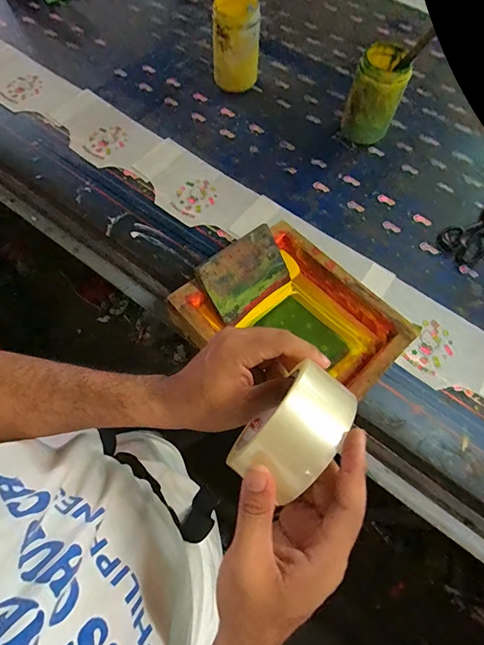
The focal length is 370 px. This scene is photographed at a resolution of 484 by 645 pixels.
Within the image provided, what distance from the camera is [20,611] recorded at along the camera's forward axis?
0.657 ft

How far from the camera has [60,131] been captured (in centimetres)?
76.8

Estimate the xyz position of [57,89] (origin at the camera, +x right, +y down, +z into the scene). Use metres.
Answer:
(-0.406, -0.512, 0.822)

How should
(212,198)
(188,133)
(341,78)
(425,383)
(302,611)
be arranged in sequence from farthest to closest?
1. (341,78)
2. (188,133)
3. (212,198)
4. (425,383)
5. (302,611)

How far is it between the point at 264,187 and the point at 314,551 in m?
0.64

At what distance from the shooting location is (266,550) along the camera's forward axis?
234mm

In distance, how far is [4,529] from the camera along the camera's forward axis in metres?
0.22

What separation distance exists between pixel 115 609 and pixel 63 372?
0.19m

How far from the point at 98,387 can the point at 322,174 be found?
0.61 m

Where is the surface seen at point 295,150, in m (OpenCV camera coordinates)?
(0.110, -0.356, 0.774)

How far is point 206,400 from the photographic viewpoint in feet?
0.99

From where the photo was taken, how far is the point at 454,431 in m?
0.55

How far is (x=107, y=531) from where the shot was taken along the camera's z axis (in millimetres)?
296

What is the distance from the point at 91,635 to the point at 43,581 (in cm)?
4.9

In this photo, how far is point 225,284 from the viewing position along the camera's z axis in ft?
1.80

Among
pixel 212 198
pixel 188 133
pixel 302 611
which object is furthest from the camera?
pixel 188 133

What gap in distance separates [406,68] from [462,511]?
0.72 metres

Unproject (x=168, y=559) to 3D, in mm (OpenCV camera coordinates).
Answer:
(-65, 209, 330)

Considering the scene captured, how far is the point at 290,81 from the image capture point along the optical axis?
2.874ft

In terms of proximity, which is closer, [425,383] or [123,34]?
[425,383]

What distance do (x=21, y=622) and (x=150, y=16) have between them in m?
1.24

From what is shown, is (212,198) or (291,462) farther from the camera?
(212,198)
